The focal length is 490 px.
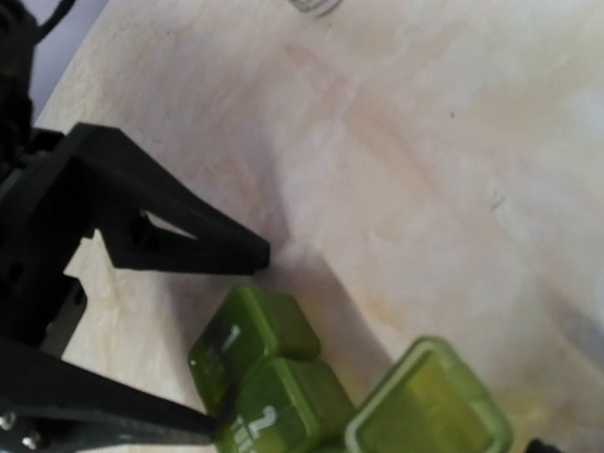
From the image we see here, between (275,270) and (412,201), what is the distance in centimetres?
6.1

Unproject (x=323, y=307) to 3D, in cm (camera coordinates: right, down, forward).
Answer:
(0.7, 2.7, 16.3)

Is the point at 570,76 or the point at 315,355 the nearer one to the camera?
the point at 570,76

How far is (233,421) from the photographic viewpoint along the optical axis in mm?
137

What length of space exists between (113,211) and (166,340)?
0.070 metres

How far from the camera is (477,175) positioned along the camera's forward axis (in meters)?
0.140

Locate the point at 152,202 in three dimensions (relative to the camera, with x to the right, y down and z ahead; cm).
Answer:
(-5.4, -0.9, 17.1)

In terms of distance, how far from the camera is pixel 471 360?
0.404 ft

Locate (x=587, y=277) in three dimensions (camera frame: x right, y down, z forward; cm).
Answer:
(7.0, 1.2, 11.0)

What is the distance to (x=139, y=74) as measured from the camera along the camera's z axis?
1.182 ft

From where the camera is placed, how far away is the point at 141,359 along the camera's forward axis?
22.8 cm

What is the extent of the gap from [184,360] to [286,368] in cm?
8.9

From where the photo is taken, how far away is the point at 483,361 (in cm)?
12.1

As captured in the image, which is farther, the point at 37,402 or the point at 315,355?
the point at 315,355

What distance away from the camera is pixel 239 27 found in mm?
273

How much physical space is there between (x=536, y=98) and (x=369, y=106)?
64 millimetres

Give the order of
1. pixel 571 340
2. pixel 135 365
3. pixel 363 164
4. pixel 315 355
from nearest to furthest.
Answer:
1. pixel 571 340
2. pixel 315 355
3. pixel 363 164
4. pixel 135 365

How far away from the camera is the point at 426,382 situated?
0.097m

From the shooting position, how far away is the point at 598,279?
10.7 centimetres

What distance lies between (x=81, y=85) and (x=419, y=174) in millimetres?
438

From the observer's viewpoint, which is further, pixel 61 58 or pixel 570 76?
pixel 61 58

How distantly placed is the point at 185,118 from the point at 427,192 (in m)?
0.176

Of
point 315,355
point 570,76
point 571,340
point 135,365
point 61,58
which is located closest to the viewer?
point 571,340
